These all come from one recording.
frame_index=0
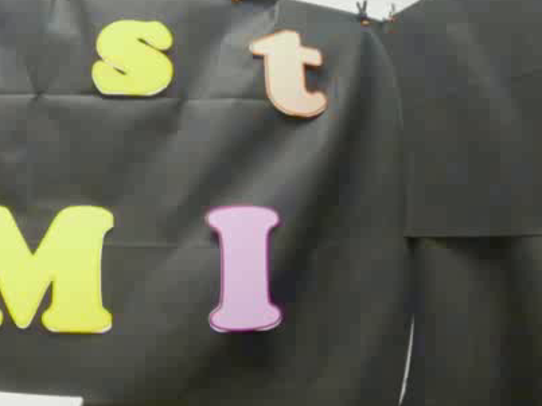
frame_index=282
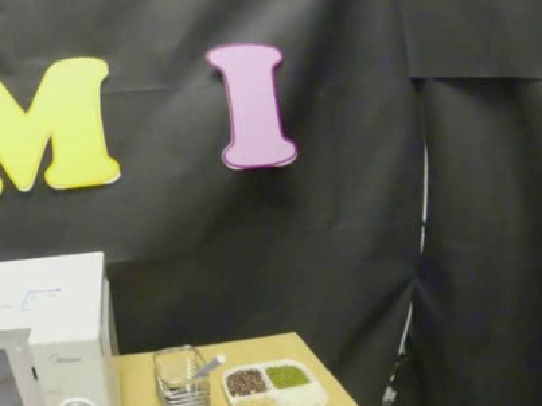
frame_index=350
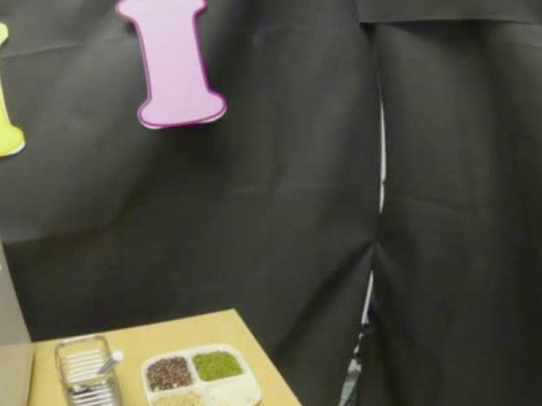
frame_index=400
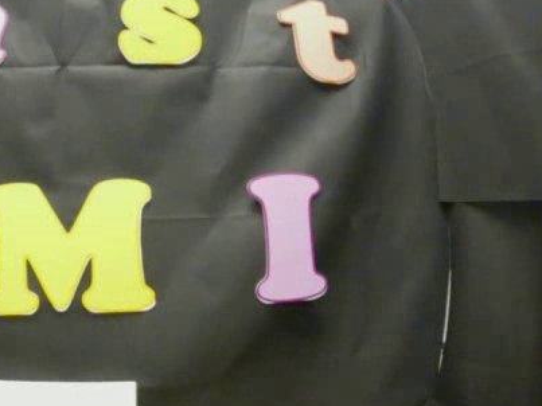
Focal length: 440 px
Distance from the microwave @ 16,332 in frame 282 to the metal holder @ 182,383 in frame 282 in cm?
roughly 26.6 centimeters
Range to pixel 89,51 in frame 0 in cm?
roughly 96.2 centimeters
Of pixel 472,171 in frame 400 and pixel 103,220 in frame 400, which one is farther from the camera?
pixel 472,171 in frame 400
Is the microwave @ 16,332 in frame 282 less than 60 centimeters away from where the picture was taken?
yes
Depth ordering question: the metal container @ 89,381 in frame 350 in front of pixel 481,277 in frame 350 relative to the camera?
yes
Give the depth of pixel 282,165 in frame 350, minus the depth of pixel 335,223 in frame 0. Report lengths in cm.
-16.6 centimeters
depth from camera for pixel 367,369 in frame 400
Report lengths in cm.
roughly 97.0 centimeters
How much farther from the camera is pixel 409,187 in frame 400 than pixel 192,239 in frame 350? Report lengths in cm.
24.4 centimeters
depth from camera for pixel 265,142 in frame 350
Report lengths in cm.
roughly 86.9 centimeters
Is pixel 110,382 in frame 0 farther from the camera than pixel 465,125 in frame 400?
no
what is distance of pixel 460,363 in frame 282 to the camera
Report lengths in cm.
roughly 96.7 centimeters
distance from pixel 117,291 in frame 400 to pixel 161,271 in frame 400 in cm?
roughly 10.5 centimeters
